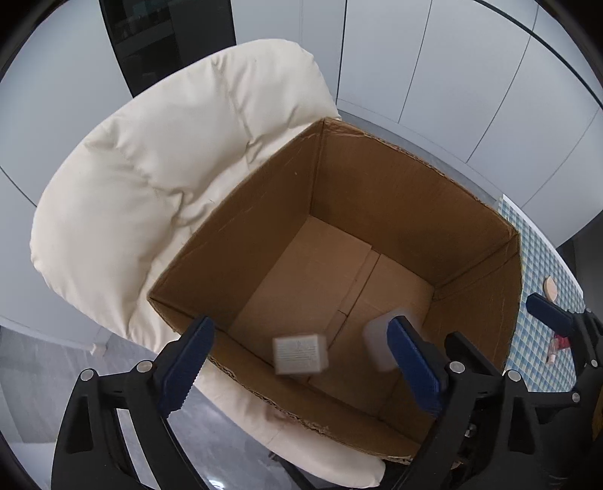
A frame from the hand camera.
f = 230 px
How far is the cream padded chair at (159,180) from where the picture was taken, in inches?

9.3 in.

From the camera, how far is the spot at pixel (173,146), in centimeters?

23.3 cm.

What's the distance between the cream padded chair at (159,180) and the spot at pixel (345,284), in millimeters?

319 mm.

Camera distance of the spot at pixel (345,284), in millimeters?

381 mm.

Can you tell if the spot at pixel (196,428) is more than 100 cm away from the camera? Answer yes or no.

No.

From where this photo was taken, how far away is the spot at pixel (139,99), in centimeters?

18.4 cm.

